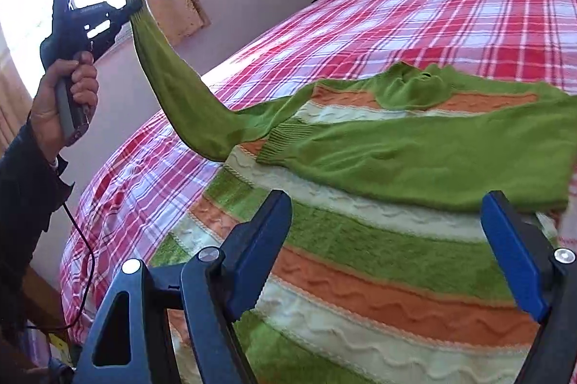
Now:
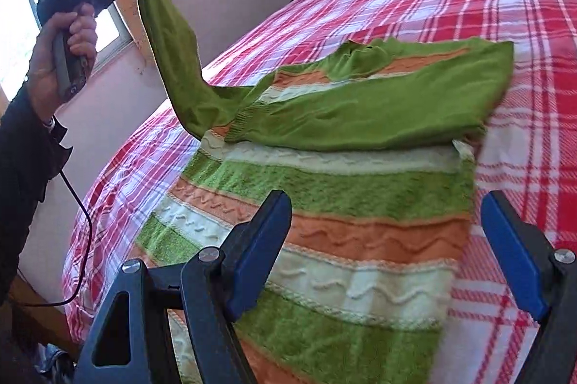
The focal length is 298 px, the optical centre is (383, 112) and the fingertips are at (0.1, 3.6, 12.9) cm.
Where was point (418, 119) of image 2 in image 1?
[496, 177]
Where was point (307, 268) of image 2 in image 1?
[382, 345]
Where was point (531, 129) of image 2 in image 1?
out of view
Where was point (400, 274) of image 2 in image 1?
[485, 357]
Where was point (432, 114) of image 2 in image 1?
[513, 177]
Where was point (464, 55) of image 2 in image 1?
[537, 104]
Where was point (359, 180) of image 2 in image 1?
[433, 246]
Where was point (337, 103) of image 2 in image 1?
[394, 140]
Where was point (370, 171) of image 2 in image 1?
[445, 236]
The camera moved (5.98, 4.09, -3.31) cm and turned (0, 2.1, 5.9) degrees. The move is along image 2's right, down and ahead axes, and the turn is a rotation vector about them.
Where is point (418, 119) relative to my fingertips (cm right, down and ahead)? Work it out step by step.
Same point in image 1: (496, 177)
Lens distortion: too large to triangulate
Estimated depth ≈ 26.6 cm
Right of the camera = (x - centre x) × depth / focal length = (418 - 383) × 26.6 / 298 = 3.1 cm
Down from the camera = (y - centre y) × depth / focal length = (119 - 112) × 26.6 / 298 = 0.6 cm
From the fingertips = (right, down, depth) - fingertips = (3.1, 0.6, 26.6) - (0.1, 3.6, 12.9) = (3.0, -3.0, 13.7) cm
Between the fingers? no
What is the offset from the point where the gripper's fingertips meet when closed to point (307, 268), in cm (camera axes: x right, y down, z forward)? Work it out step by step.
Same point in image 1: (382, 345)
Lens distortion: too large to triangulate
Estimated depth ≈ 18.2 cm
Right of the camera ≈ -5.3 cm
Down from the camera ≈ 10.9 cm
From the fingertips = (right, down, depth) - fingertips = (-5.3, 10.9, 18.2) - (0.1, 3.6, 12.9) = (-5.4, 7.3, 5.3) cm
Between the fingers? no
